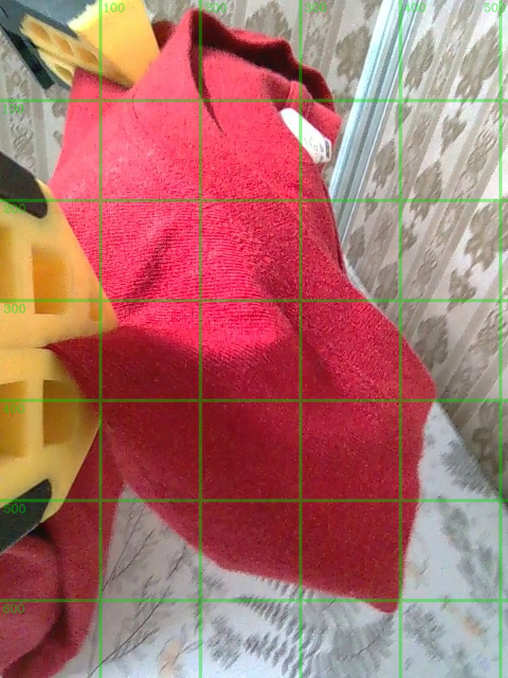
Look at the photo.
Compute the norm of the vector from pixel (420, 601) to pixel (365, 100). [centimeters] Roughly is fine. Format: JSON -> {"answer_cm": 67}
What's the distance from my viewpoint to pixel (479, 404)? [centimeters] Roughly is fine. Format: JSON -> {"answer_cm": 40}
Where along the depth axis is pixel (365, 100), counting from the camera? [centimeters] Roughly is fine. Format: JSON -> {"answer_cm": 65}
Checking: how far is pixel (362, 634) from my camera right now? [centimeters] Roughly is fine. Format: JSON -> {"answer_cm": 23}
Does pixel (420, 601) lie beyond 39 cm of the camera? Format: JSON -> {"answer": false}
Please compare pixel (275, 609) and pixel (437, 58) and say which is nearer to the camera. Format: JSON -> {"answer": "pixel (275, 609)"}
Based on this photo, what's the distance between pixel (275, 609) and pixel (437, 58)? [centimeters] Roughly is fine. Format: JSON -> {"answer_cm": 63}
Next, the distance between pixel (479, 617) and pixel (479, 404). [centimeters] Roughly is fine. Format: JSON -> {"answer_cm": 20}
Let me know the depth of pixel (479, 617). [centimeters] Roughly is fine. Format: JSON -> {"answer_cm": 25}
